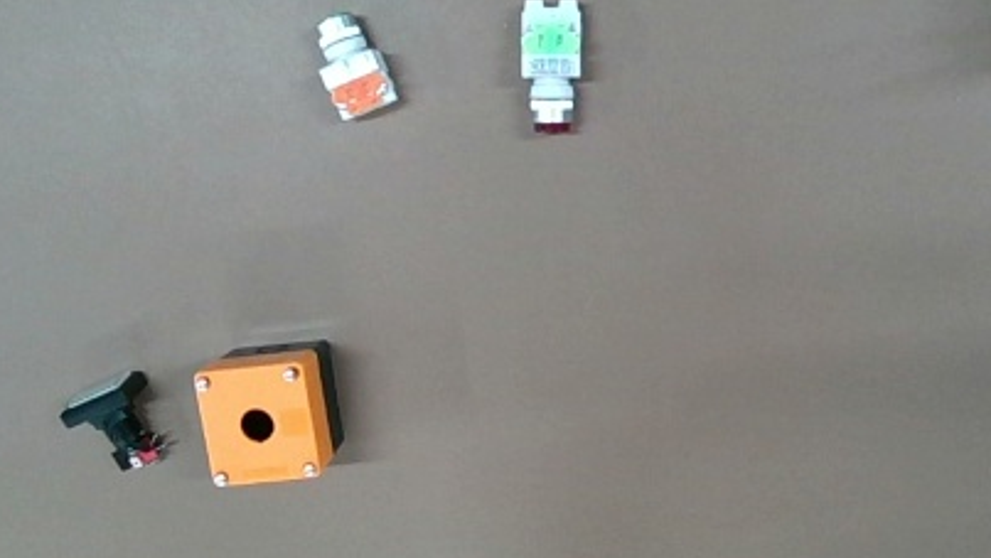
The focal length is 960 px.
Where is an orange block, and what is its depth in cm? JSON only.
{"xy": [264, 399], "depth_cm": 60.2}
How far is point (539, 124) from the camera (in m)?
0.615
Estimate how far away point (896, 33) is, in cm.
61.9
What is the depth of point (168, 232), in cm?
64.7
